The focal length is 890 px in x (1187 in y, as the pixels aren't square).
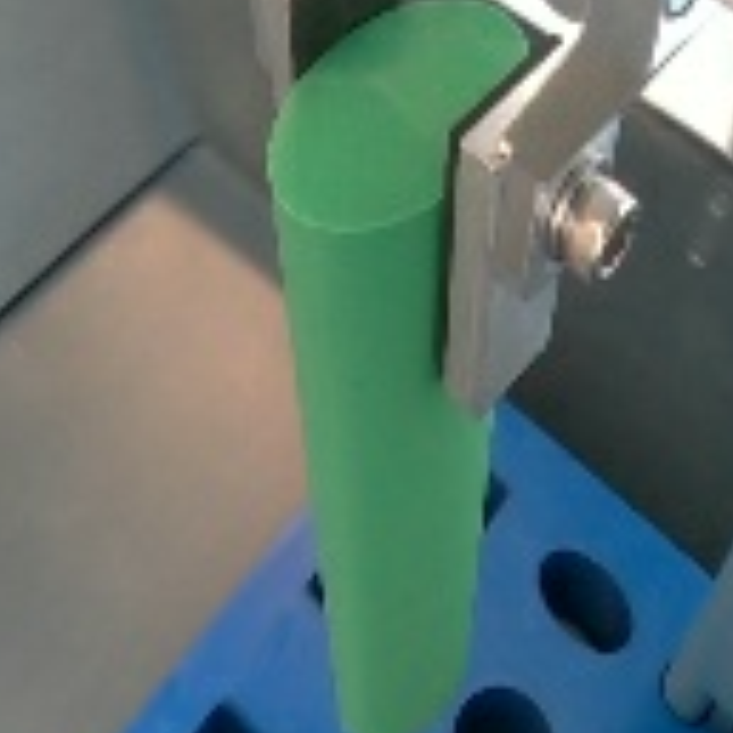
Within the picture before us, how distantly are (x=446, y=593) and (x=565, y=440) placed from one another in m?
0.307

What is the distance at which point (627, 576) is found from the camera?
39.7cm

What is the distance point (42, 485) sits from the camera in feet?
1.550

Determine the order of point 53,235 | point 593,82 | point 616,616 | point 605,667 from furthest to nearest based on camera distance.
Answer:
point 53,235, point 616,616, point 605,667, point 593,82

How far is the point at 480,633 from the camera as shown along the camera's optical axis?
0.384 m

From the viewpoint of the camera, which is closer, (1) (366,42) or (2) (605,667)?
(1) (366,42)

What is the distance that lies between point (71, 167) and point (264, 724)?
0.309 metres

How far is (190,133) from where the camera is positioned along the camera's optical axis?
1.954 ft

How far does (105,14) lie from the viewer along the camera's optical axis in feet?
1.851

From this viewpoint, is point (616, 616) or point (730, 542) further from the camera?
point (730, 542)

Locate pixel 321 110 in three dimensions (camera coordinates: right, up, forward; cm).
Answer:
(-0.7, 2.9, 13.5)

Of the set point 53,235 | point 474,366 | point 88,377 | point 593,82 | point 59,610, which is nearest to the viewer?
point 593,82

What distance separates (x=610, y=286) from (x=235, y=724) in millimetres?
236

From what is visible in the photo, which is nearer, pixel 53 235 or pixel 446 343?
pixel 446 343

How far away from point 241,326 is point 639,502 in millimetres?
237

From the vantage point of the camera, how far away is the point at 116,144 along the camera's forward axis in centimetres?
56.7

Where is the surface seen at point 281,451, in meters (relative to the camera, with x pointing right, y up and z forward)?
(-0.046, -0.035, 0.485)

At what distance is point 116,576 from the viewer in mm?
448

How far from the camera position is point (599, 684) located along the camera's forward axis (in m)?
0.373

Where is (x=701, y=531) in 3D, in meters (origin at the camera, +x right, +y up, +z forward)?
(0.171, -0.063, 0.448)

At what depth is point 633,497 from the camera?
0.467 metres

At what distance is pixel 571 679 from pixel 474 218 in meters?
0.291

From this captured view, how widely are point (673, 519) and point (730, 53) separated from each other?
0.220 m
